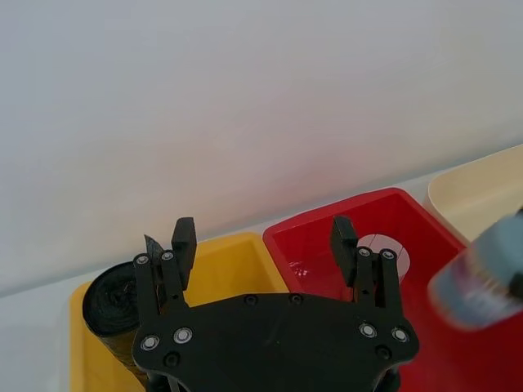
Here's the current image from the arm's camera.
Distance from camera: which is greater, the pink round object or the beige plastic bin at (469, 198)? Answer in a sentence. I'd go with the beige plastic bin.
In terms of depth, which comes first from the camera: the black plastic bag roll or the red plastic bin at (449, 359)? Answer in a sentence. The black plastic bag roll is nearer the lens.
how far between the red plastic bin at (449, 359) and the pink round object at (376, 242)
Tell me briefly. approx 13 centimetres
